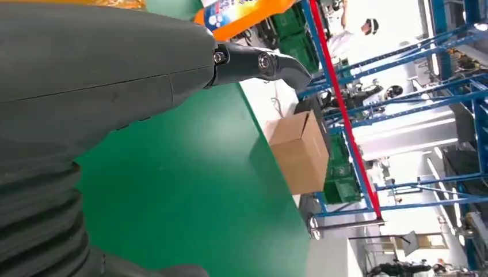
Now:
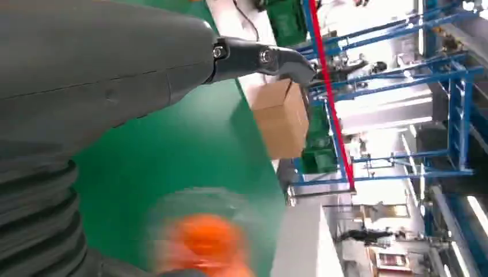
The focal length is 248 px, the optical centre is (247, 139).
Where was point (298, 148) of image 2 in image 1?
[319, 181]
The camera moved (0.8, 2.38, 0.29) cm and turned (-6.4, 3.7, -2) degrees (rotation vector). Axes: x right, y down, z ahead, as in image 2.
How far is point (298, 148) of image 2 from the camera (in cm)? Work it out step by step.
Same point in image 1: (319, 181)
Lens distortion: small
Without the rotation = (319, 181) rotated by (6.4, -3.7, 2) degrees = (300, 155)
Shift in y = 155 - 148 = 7 px, too small to triangulate
Estimated depth ≈ 82.3 cm
